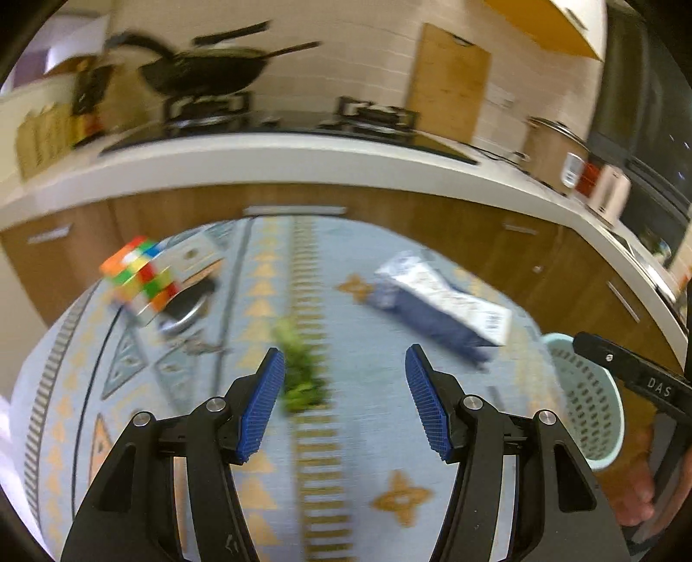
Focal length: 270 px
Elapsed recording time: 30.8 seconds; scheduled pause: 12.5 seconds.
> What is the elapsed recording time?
The elapsed recording time is 30.8 seconds.
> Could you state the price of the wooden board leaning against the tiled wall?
The price of the wooden board cannot be determined from the photo.
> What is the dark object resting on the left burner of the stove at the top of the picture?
It is a dark wok-like pan with a handle.
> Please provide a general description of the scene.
The photo shows a kitchen in which a table covered with a blue patterned cloth holds several items, including a colourful puzzle cube, a green leafy item and a blue and white box. Behind the table, a pale counter with wooden cabinets supports a stove and various kitchen items. Two black gripper fingers with blue ridged pads are visible in the foreground.
> what depth is the green leafy scrap at pixel column 298, row 371 at
[inches]
7 inches.
